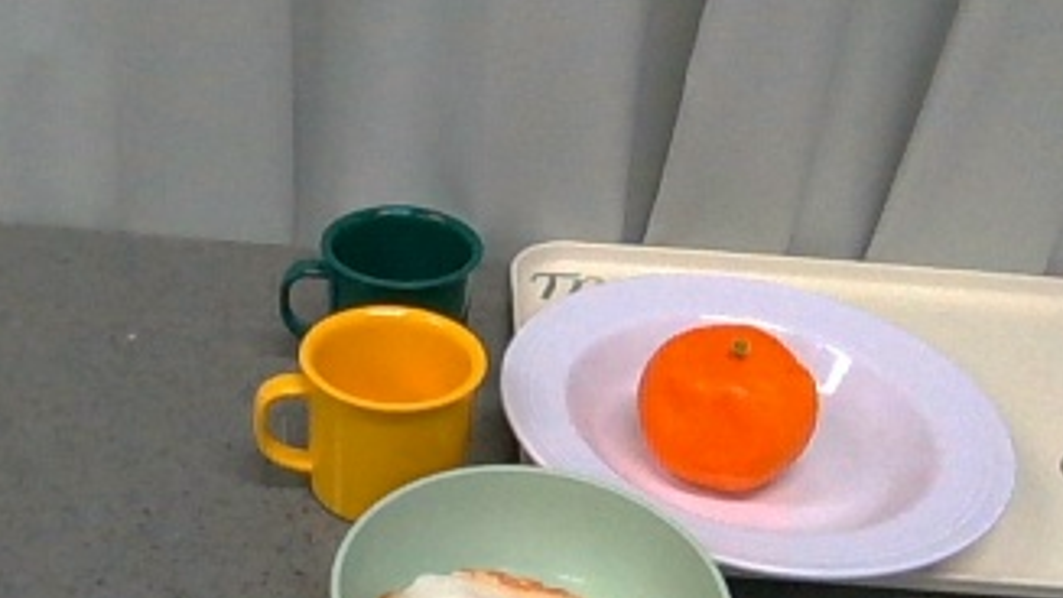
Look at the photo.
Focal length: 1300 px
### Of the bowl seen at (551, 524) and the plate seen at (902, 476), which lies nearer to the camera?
bowl

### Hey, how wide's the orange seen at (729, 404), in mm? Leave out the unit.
76

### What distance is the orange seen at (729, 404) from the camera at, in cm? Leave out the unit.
54.8

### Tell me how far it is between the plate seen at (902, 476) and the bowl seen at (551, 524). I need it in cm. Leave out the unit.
19.8

